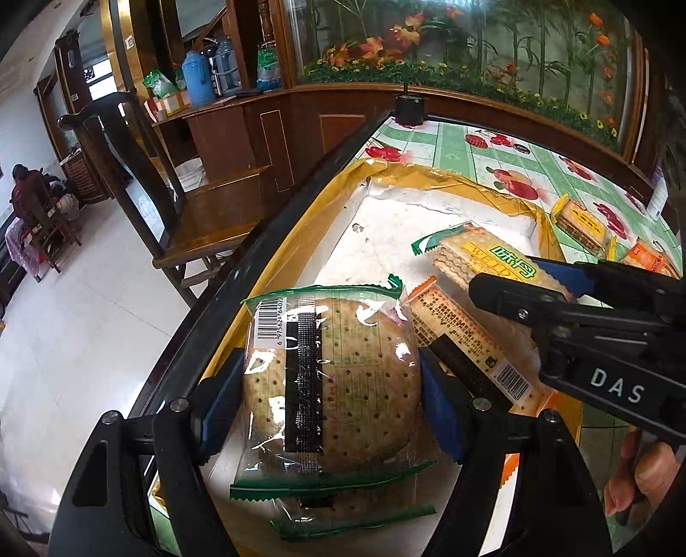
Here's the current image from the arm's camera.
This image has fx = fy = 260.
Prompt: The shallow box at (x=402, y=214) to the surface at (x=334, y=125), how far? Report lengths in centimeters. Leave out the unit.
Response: 113.7

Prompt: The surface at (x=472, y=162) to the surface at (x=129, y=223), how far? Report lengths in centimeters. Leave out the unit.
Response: 254.6

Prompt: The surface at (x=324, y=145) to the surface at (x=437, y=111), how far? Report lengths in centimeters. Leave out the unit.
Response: 59.6

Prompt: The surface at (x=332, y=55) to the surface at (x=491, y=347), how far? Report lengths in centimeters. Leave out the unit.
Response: 133.8

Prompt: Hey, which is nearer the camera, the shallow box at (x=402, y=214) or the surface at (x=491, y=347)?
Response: surface at (x=491, y=347)

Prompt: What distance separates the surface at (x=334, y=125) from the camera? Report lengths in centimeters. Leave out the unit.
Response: 113.0

